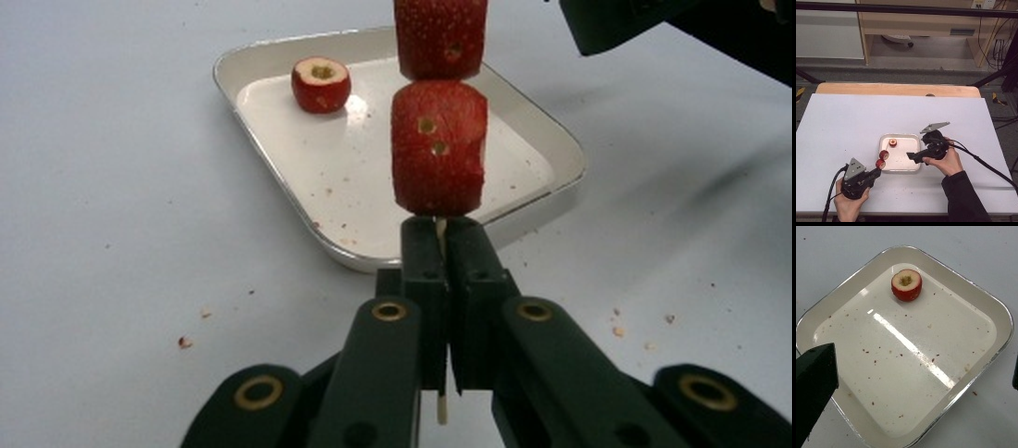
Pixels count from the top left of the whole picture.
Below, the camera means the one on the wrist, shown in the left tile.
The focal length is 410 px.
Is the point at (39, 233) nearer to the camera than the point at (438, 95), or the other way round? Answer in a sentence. The point at (438, 95) is closer.
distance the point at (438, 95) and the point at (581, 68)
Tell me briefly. 28.4cm
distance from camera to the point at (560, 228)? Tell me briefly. 19.4cm, roughly.
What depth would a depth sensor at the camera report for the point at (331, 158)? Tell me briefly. 18.9cm from the camera.
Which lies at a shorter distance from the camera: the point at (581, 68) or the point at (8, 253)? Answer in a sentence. The point at (8, 253) is the nearer one.
